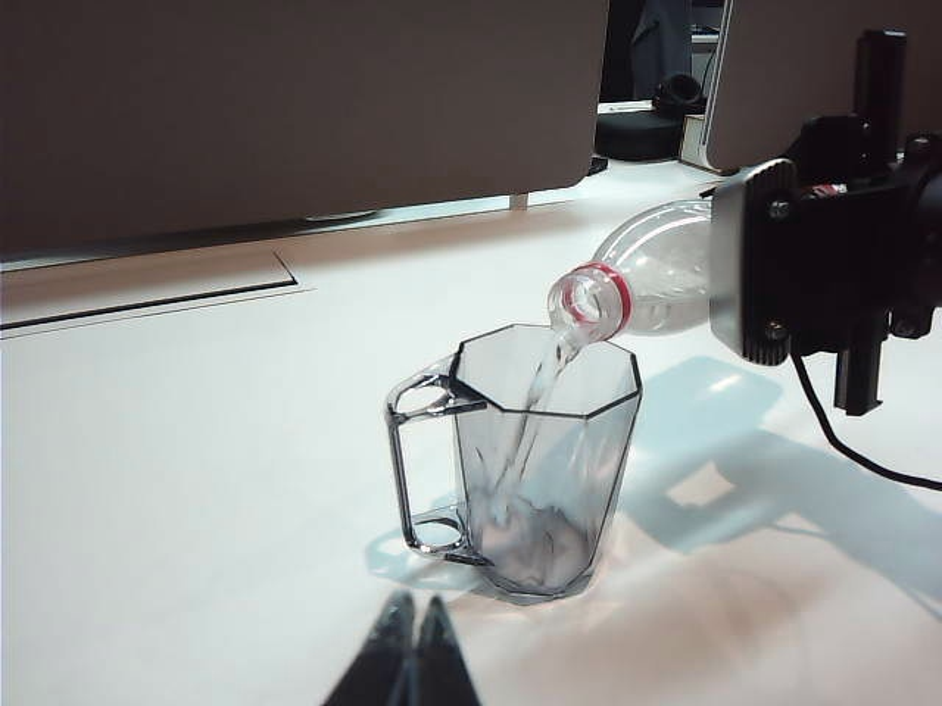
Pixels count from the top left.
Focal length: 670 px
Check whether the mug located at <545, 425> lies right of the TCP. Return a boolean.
True

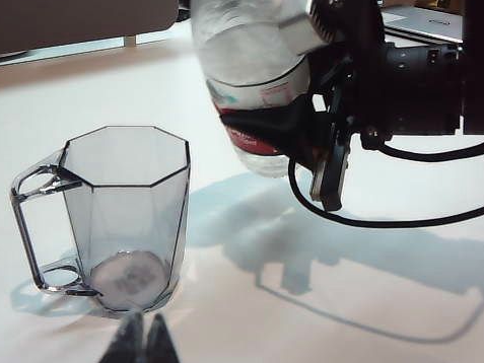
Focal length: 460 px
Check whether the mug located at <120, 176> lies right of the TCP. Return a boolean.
False

